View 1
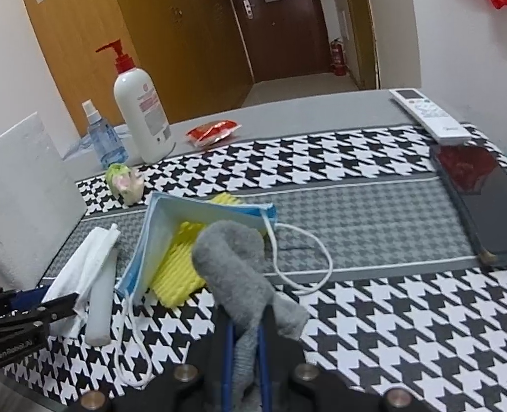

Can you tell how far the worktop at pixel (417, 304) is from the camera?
165 mm
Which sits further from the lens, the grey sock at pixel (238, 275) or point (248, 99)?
point (248, 99)
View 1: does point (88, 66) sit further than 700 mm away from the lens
yep
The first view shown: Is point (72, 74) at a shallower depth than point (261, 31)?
yep
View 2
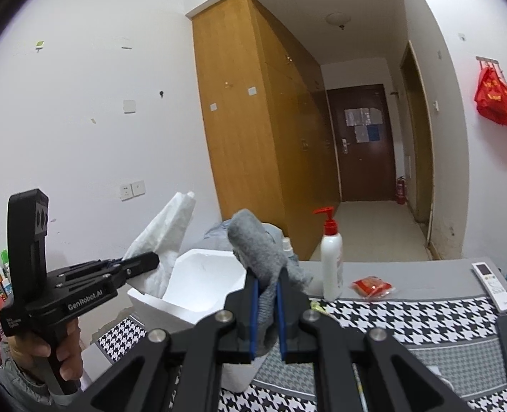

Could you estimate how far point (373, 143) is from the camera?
3212 mm
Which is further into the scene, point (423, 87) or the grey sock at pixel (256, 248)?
point (423, 87)
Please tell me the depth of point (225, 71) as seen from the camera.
1463 mm
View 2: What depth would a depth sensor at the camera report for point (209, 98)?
1607 mm
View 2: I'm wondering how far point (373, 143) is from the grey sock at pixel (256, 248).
3860 mm
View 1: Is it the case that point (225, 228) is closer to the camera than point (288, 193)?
yep
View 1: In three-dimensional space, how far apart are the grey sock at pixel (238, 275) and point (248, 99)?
3304 mm
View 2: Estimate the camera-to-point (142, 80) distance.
1168 mm
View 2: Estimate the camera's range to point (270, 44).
1487 mm
